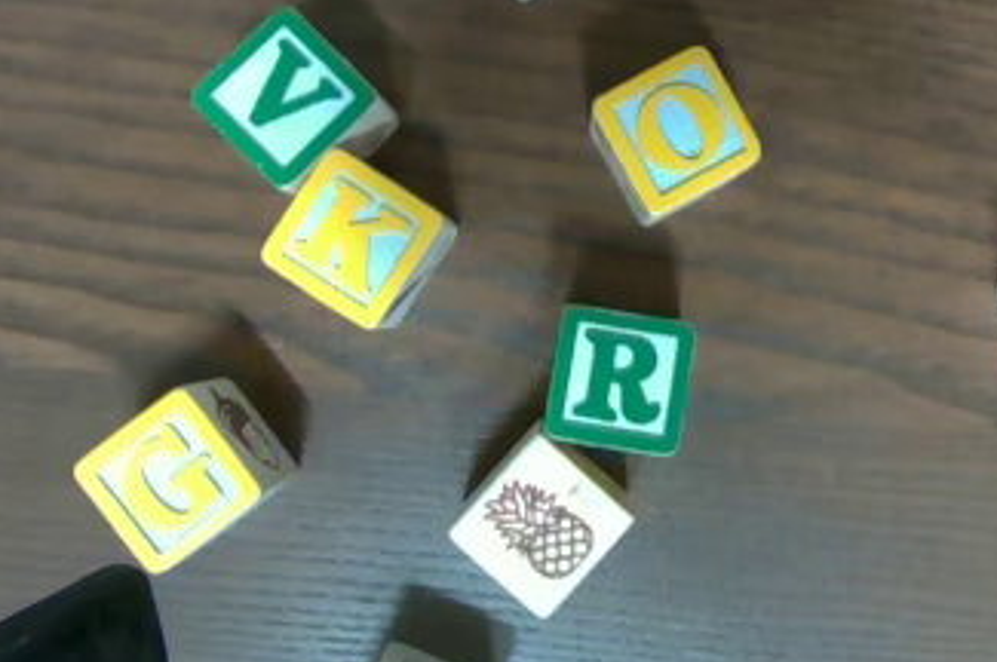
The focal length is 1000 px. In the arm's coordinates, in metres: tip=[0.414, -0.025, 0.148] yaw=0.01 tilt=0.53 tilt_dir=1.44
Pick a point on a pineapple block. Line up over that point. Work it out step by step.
Pineapple block: at (547, 519)
Where the gripper would land: (583, 465)
Offset right in the image ~ -0.008 m
Offset up in the image ~ -0.012 m
Image right, in the arm's axes = (cos(yaw), sin(yaw)) = (cos(0.01), sin(0.01)) = (1.000, 0.010)
Image up, in the arm's axes = (-sin(yaw), cos(yaw)) = (-0.010, 1.000)
Move = offset right * image right + offset up * image up = -0.008 * (1.000, 0.010) + (-0.012) * (-0.010, 1.000) = (-0.008, -0.012) m
Goal = tip + move = (0.414, -0.025) + (-0.008, -0.012) = (0.406, -0.037) m
Distance to move = sqrt((-0.008)**2 + (-0.012)**2) = 0.014 m
Lined up before moving (within 0.02 m)? 0.014 < 0.02, so yes
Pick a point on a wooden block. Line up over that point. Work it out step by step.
Wooden block: at (191, 461)
Where the gripper would land: (583, 465)
Offset right in the image ~ -0.085 m
Offset up in the image ~ 0.001 m
Image right, in the arm's axes = (cos(yaw), sin(yaw)) = (cos(0.01), sin(0.01)) = (1.000, 0.010)
Image up, in the arm's axes = (-sin(yaw), cos(yaw)) = (-0.010, 1.000)
Move = offset right * image right + offset up * image up = -0.085 * (1.000, 0.010) + 0.001 * (-0.010, 1.000) = (-0.085, 0.000) m
Goal = tip + move = (0.414, -0.025) + (-0.085, 0.000) = (0.329, -0.025) m
Distance to move = sqrt((-0.085)**2 + 0.000**2) = 0.085 m
Lined up before moving (within 0.02 m)? 0.085 >= 0.02, so no
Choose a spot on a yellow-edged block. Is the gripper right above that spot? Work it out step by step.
Yellow-edged block: at (676, 139)
Where the gripper would land: (583, 465)
Offset right in the image ~ 0.020 m
Offset up in the image ~ 0.073 m
Image right, in the arm's axes = (cos(yaw), sin(yaw)) = (cos(0.01), sin(0.01)) = (1.000, 0.010)
Image up, in the arm's axes = (-sin(yaw), cos(yaw)) = (-0.010, 1.000)
Move = offset right * image right + offset up * image up = 0.020 * (1.000, 0.010) + 0.073 * (-0.010, 1.000) = (0.019, 0.073) m
Goal = tip + move = (0.414, -0.025) + (0.019, 0.073) = (0.433, 0.048) m
Distance to move = sqrt(0.019**2 + 0.073**2) = 0.075 m
Lined up (within 0.02 m)? 0.075 >= 0.02, so no
